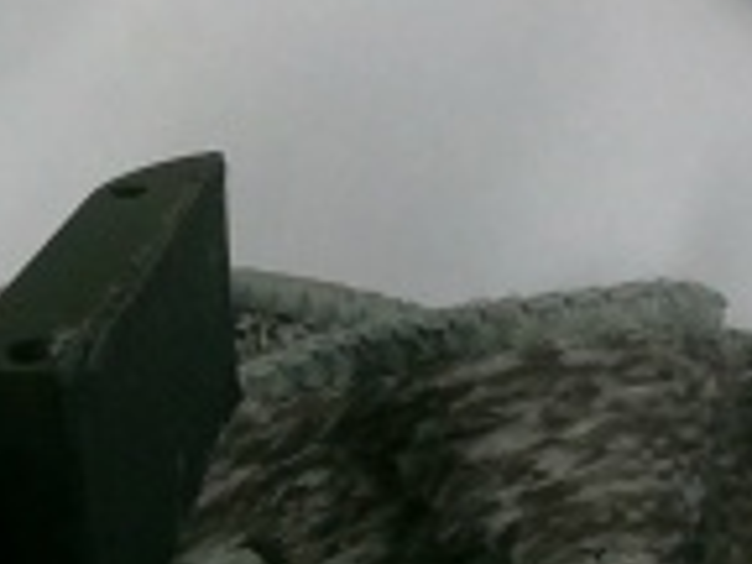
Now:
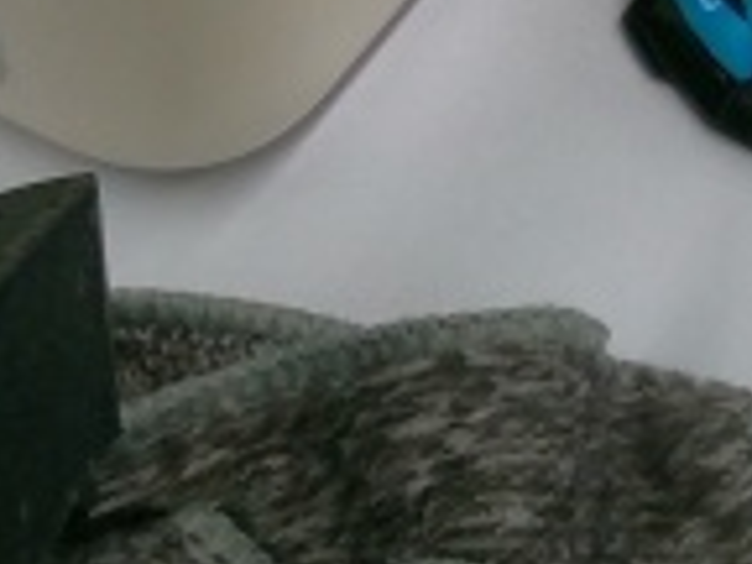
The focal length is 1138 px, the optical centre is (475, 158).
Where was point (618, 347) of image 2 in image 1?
[717, 306]
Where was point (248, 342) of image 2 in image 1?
[272, 326]
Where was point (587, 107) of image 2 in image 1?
[665, 12]
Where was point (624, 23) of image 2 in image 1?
out of view
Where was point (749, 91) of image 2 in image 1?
out of view
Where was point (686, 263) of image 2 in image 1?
out of view
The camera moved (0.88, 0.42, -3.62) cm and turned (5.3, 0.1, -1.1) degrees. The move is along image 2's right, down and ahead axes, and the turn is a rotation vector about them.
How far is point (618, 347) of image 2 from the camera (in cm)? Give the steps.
In image 1: (717, 306)
Lens distortion: small
With the camera's turn undone = (717, 306) rotated by (-5.3, -0.1, 1.1) degrees = (715, 419)
Parallax in x = 715 - 618 = 97 px
Pixels from centre = 715 - 475 = 240 px
Depth = (focal length * move right - pixels from centre * move ahead) / parallax = (1138 * 0.88 - 240 * (-3.62)) / 97 = (1001.44 - (-868.8)) / 97 = 1870.24 / 97 = 19.3 cm
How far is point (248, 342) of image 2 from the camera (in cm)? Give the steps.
In image 1: (272, 326)
Lens distortion: small
With the camera's turn undone = (272, 326) rotated by (-5.3, -0.1, 1.1) degrees = (262, 431)
Parallax in y = 431 - 342 = 89 px
Pixels from centre = 431 - 158 = 273 px
Depth = (focal length * move down - pixels from centre * move ahead) / parallax = (1138 * 0.42 - 273 * (-3.62)) / 89 = (477.96 - (-988.26)) / 89 = 1466.22 / 89 = 16.5 cm
